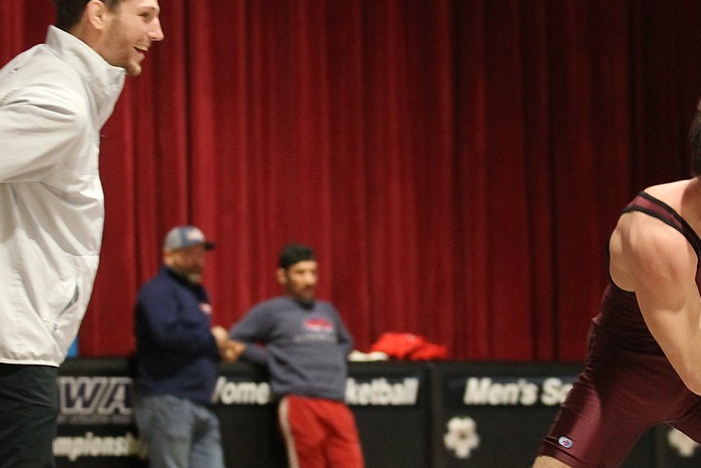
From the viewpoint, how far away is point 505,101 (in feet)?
67.4

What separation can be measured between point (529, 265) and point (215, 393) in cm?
567

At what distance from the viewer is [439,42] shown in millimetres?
20198

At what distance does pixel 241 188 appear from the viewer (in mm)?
18898

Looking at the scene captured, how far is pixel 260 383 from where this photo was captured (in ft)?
51.5

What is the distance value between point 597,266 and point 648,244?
13.7 meters

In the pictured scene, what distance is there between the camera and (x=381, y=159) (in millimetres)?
19842

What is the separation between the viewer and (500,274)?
807 inches

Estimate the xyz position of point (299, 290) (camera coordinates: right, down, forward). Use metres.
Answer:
(-0.28, 0.31, 15.97)

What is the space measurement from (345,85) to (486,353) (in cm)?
217

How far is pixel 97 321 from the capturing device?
58.4 ft

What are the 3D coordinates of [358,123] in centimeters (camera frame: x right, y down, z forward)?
(5, -74, 1968)

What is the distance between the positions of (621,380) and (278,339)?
7718mm

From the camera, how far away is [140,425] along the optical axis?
14.9 metres

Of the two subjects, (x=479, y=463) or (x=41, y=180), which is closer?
(x=41, y=180)

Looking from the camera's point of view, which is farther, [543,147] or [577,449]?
[543,147]

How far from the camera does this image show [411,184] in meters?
20.0

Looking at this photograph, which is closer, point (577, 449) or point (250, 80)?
point (577, 449)

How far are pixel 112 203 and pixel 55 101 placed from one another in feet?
38.3

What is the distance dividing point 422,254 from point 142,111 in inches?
103

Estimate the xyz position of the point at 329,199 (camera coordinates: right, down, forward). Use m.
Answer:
(-0.14, -0.23, 19.46)

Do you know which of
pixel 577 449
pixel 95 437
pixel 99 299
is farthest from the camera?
pixel 99 299

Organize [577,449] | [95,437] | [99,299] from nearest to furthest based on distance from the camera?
[577,449] → [95,437] → [99,299]
